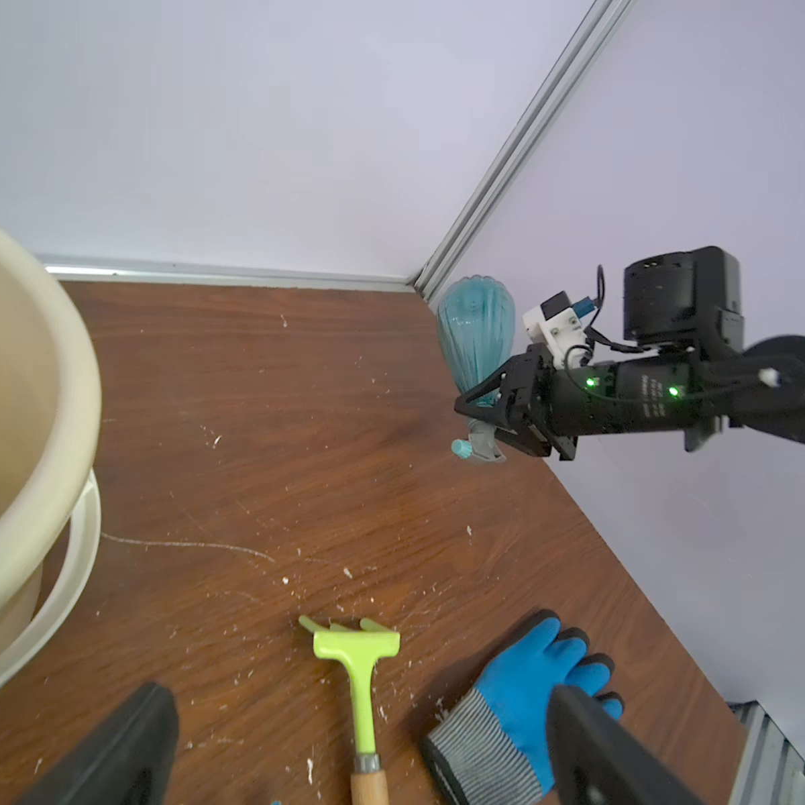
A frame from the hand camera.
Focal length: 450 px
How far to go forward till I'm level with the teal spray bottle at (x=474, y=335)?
Approximately 0.399 metres.
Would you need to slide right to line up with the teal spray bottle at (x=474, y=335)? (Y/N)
Y.
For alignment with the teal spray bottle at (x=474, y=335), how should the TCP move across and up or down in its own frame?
Right 0.124 metres, then down 0.039 metres.
